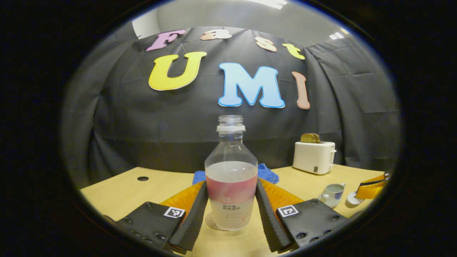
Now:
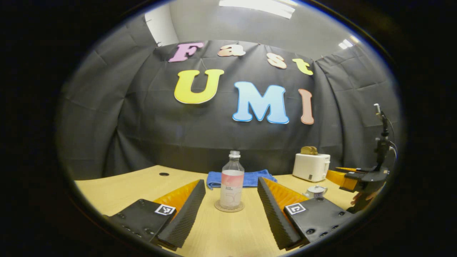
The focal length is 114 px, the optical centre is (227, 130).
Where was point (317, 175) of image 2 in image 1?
[324, 167]
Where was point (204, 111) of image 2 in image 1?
[183, 98]
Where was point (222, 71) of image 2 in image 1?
[205, 53]
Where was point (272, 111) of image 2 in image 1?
[265, 93]
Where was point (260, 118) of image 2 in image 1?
[251, 102]
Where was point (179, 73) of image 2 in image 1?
[155, 60]
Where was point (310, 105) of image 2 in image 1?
[305, 89]
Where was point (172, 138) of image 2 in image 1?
[148, 134]
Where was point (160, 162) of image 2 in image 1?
[139, 163]
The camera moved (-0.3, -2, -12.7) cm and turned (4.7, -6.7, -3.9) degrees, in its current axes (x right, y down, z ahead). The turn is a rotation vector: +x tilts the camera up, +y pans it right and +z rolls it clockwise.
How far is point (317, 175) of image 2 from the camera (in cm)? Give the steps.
In image 1: (324, 167)
Lens distortion: too large to triangulate
Depth by eye ≈ 41.5 cm
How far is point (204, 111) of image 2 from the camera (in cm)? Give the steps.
In image 1: (183, 98)
Lens distortion: too large to triangulate
Depth by eye ≈ 67.8 cm
